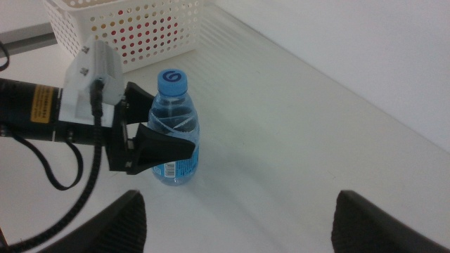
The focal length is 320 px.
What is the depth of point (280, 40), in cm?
74.4
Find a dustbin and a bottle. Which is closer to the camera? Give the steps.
Dustbin: at (133, 28), depth ~ 55.2 cm
Bottle: at (176, 133), depth ~ 35.5 cm
Compare the depths: 35.5 < 55.2
Answer: bottle
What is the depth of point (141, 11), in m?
0.54
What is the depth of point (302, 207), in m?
0.44
